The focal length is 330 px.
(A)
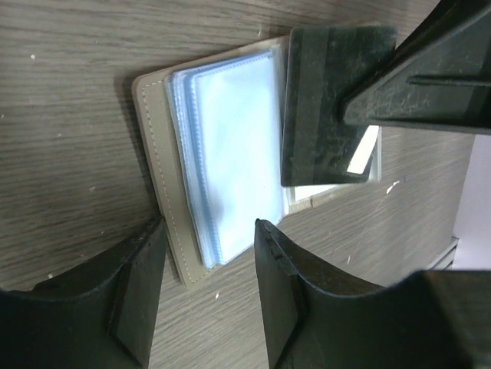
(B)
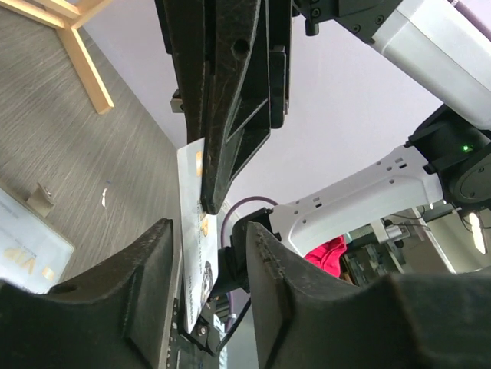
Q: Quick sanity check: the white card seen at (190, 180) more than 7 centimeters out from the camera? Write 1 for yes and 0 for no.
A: 1
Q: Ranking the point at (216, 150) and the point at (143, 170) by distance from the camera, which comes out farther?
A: the point at (143, 170)
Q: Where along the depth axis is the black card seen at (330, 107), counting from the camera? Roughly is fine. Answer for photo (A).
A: 18 centimeters
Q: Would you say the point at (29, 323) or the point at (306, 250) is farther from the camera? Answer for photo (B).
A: the point at (306, 250)
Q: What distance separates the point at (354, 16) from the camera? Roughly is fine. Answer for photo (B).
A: 25 centimeters
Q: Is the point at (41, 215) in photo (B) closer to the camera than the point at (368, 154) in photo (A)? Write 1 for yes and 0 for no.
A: 0
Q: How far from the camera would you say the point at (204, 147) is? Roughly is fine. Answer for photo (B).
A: 16 centimeters
